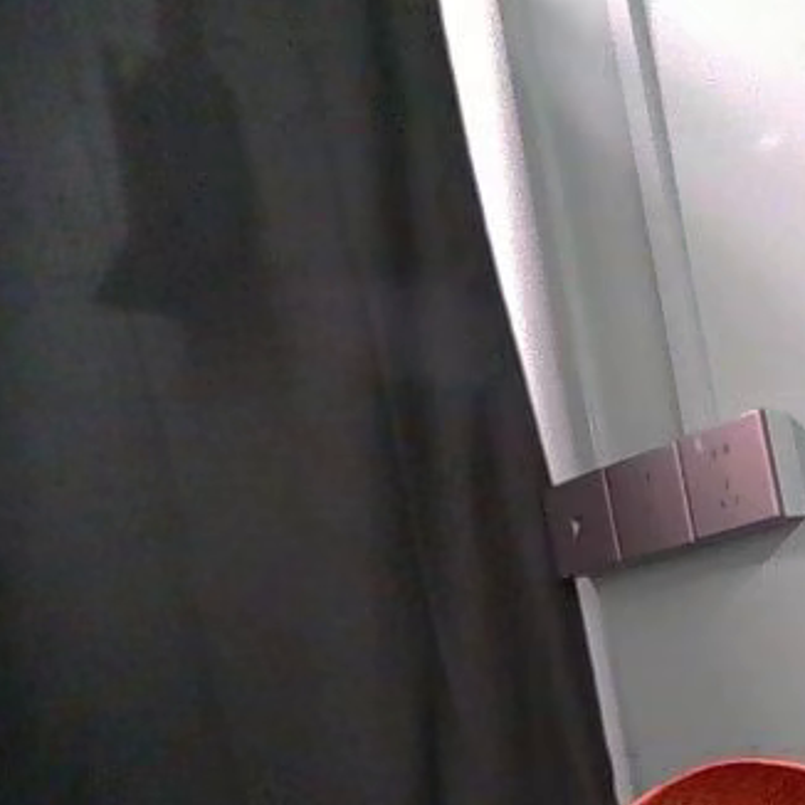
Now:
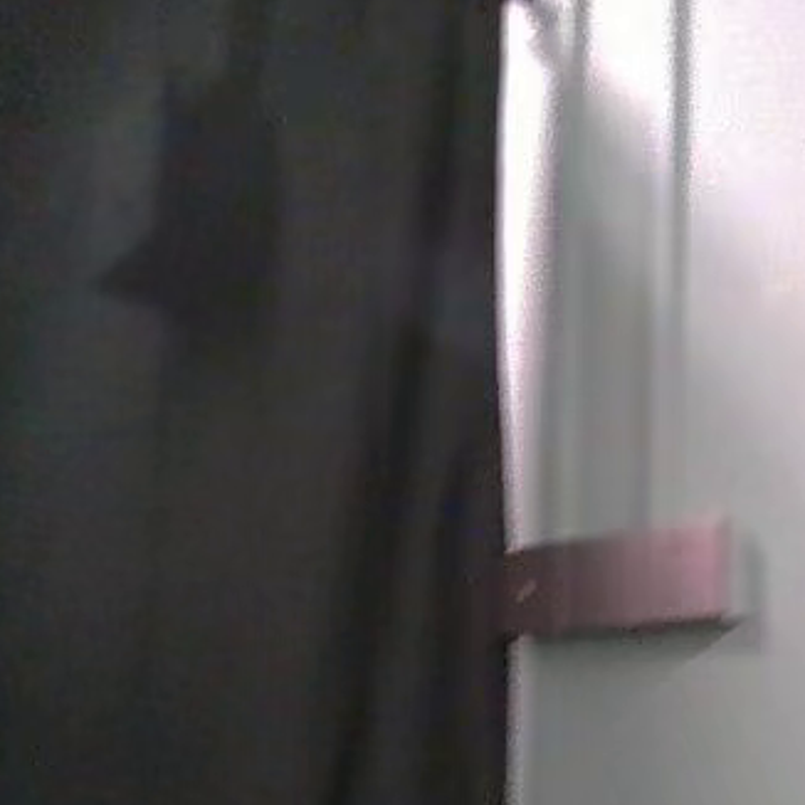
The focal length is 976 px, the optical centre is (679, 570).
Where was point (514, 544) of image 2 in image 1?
[554, 477]
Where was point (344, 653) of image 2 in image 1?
[407, 623]
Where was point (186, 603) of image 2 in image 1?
[237, 605]
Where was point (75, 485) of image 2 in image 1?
[98, 509]
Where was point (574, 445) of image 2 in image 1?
[597, 361]
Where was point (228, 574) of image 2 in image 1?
[272, 567]
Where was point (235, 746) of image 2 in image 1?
[318, 737]
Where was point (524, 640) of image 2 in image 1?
[584, 580]
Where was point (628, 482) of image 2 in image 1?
[659, 389]
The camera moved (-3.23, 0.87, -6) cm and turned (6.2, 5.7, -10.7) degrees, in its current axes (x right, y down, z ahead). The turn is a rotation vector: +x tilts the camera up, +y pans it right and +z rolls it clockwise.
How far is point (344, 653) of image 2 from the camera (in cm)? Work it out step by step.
Same point in image 1: (407, 623)
Lens distortion: small
With the camera's turn undone = (407, 623) rotated by (-6.2, -5.7, 10.7) degrees = (281, 670)
Disparity in x = 281 − 344 = -63 px
Pixels from centre = 281 − 679 = -398 px
Depth = (focal length × move right − pixels from centre × move ahead) / disparity = (976 × (-3.23) − (-398) × (-6)) / (-63) = (-3152.48 − 2388) / (-63) = -5540.48 / (-63) = 87.9 cm
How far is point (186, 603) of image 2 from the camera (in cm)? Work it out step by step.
Same point in image 1: (237, 605)
Lens distortion: small
With the camera's turn undone = (237, 605) rotated by (-6.2, -5.7, 10.7) degrees = (103, 618)
Disparity in x = 103 − 186 = -83 px
Pixels from centre = 103 − 679 = -576 px
Depth = (focal length × move right − pixels from centre × move ahead) / disparity = (976 × (-3.23) − (-576) × (-6)) / (-83) = (-3152.48 − 3456) / (-83) = -6608.48 / (-83) = 79.6 cm
